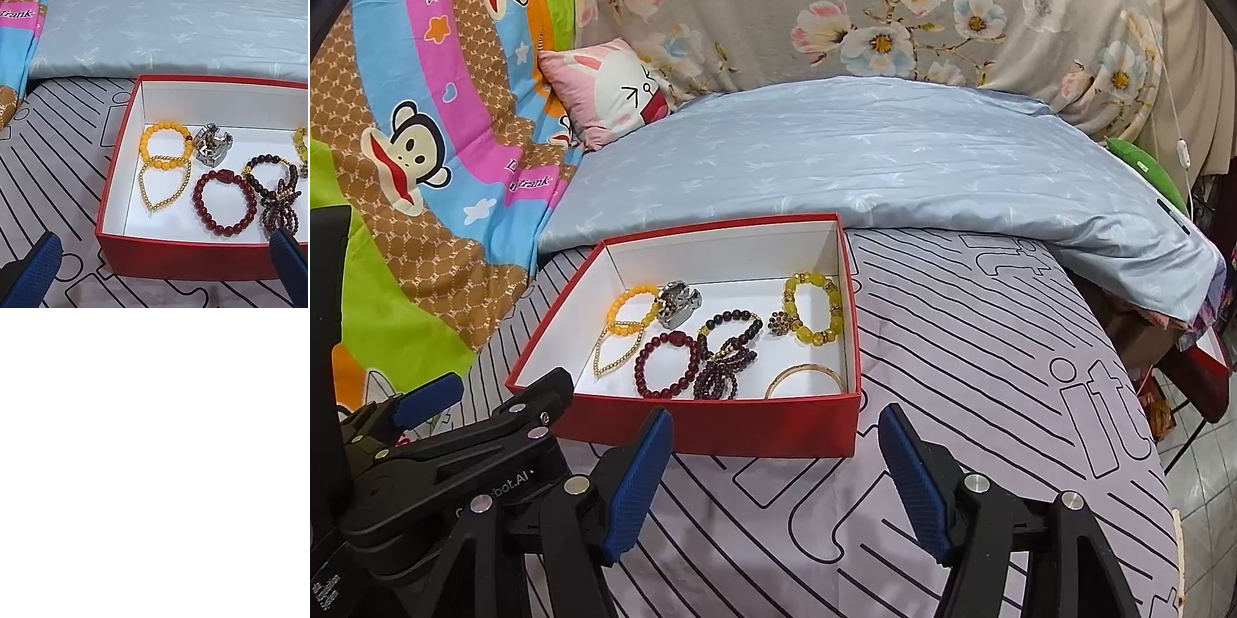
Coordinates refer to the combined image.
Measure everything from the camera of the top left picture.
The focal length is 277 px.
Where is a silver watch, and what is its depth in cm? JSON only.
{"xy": [211, 142], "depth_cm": 27.5}
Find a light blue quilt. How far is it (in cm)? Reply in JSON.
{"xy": [231, 28], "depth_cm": 45.2}
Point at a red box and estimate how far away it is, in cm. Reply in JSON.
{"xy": [253, 259], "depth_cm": 15.3}
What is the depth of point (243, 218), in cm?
21.8
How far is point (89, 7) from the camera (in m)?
0.564
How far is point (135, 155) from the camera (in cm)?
26.6
